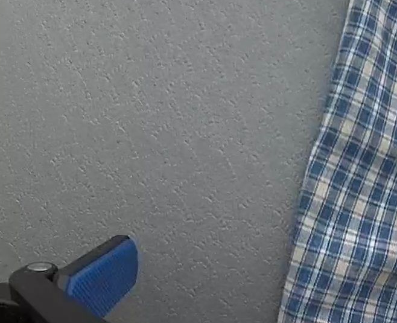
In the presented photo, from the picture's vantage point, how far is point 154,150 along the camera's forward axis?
0.220 meters

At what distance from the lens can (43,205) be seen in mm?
224

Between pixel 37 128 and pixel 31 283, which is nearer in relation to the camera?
pixel 31 283

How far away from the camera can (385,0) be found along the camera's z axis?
0.207 meters

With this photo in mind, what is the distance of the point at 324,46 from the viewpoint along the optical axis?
0.216 m

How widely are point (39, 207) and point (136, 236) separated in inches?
2.12

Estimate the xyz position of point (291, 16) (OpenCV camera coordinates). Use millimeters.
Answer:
(47, -74, 218)

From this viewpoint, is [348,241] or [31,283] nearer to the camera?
[31,283]

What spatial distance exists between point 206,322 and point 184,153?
0.083m

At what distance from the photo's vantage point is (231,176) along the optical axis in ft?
0.706

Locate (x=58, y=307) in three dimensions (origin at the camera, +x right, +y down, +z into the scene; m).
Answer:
(-0.028, 0.028, 0.083)

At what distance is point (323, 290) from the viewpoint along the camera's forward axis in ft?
0.654

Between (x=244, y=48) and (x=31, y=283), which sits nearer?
(x=31, y=283)

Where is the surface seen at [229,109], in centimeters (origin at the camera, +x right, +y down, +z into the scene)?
(1.5, -2.5, 21.9)

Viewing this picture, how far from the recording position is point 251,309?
0.208 m

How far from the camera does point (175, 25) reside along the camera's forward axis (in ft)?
0.737

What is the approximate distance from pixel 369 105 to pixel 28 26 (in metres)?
0.189

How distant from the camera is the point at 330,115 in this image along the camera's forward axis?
0.676 ft

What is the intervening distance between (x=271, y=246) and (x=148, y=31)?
125 mm

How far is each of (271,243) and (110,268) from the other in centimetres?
10.7

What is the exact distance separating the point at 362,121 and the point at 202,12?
9.9 centimetres
